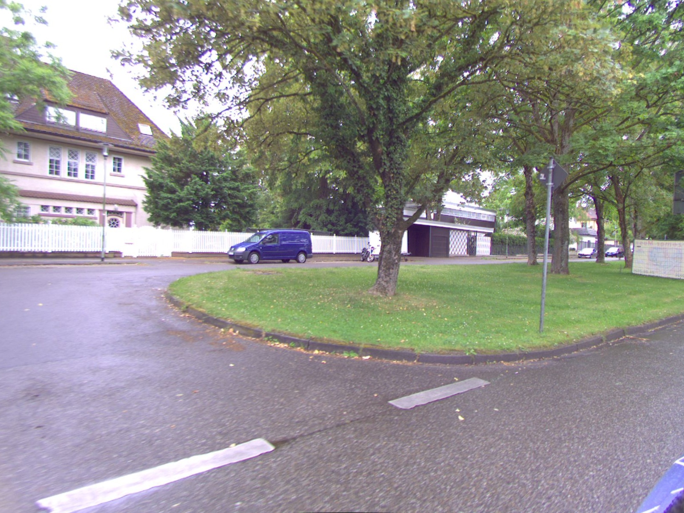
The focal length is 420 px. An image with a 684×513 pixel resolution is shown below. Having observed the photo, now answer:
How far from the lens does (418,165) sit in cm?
1185

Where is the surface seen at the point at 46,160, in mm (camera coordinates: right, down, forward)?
(-17841, -5606, 25811)

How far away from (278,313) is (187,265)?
11191 mm

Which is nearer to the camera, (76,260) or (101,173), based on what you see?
(76,260)

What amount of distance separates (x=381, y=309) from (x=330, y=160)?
12.1 feet

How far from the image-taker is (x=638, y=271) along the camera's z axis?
21.6 meters

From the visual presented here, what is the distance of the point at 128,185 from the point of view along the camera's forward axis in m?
28.9

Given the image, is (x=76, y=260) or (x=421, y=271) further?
(x=76, y=260)

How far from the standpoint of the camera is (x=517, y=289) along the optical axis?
13.7m

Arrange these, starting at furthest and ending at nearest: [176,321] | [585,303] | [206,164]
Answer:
1. [206,164]
2. [585,303]
3. [176,321]

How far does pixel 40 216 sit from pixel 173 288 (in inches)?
689

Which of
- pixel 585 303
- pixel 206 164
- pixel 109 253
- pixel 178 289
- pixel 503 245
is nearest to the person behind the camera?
pixel 178 289

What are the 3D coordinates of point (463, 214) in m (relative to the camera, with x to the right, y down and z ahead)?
(15.63, -5.15, 54.22)

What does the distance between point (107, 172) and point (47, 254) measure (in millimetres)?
9908

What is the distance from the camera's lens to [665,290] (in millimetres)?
14416

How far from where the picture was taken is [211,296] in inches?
347

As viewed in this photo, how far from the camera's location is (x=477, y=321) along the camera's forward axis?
316 inches

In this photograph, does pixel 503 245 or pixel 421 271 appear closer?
pixel 421 271

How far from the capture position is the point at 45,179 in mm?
25838

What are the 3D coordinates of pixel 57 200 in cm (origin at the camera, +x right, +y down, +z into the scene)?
(-1732, -330, 2609)

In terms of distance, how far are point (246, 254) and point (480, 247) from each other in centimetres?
3180

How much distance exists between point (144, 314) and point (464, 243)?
40.0 m

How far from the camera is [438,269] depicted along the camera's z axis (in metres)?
18.6
